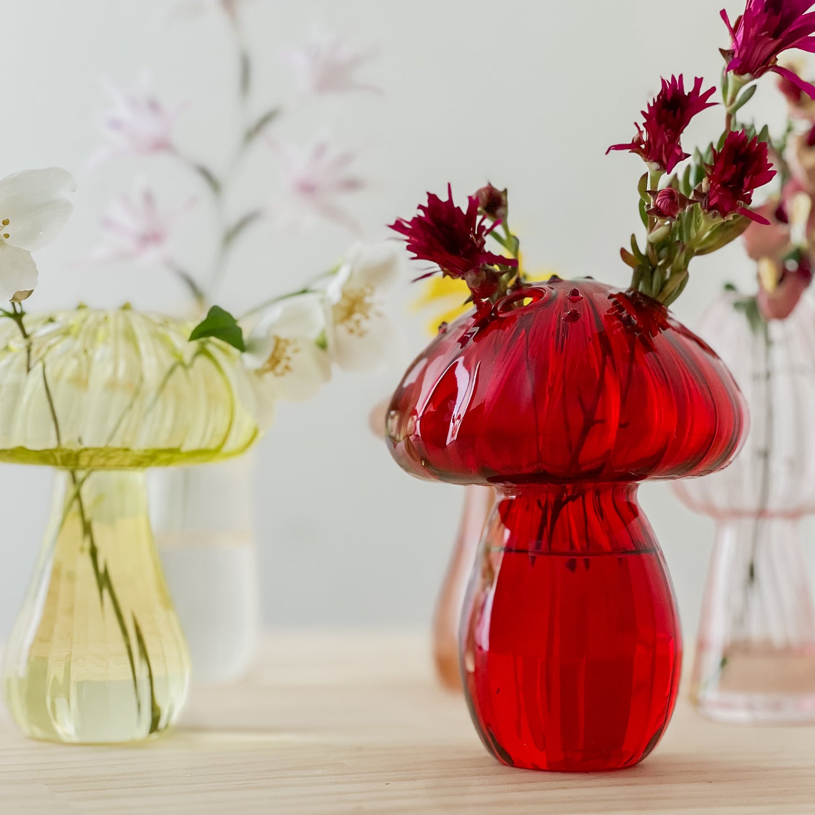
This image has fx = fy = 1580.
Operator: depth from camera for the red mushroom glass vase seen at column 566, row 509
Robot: That's 394 mm.
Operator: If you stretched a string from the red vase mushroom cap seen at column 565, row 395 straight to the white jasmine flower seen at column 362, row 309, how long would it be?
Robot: Somewhere around 106 mm.
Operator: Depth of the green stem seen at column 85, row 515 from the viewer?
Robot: I'd estimate 432 mm.
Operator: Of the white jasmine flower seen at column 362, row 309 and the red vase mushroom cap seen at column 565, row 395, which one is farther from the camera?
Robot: The white jasmine flower, I'd say.
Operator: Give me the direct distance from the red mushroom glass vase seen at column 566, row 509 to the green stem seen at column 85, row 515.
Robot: Best guess: 133 mm.
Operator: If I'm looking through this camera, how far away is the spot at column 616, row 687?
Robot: I'd say 384 mm.
